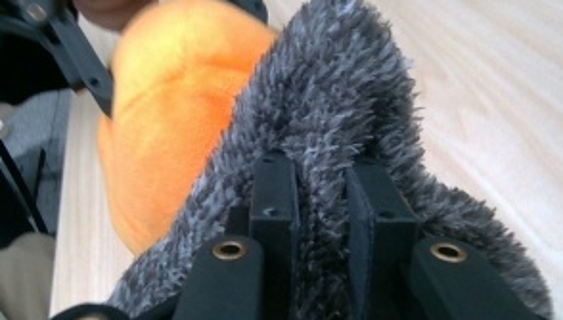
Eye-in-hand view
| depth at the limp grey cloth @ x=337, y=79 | 9.8cm |
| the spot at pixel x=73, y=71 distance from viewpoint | 15.3cm |
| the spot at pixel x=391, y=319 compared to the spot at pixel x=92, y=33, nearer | The spot at pixel x=391, y=319 |
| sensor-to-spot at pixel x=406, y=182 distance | 10.1cm |
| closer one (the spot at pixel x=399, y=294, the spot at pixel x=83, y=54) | The spot at pixel x=399, y=294 |
